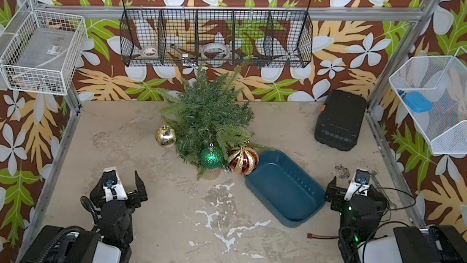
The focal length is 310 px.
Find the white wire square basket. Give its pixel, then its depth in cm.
(42, 51), 87.5 cm
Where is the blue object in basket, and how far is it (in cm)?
(417, 101), 87.7 cm
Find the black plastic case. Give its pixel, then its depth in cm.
(340, 117), 115.0 cm
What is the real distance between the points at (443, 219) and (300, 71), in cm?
64.3
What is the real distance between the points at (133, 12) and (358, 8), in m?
0.689
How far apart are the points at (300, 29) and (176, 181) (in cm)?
62.6
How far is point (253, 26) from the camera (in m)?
0.970
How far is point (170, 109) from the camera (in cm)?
73.6
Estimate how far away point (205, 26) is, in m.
0.975
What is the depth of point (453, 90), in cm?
86.1
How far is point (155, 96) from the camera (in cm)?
124.6
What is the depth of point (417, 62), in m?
1.021
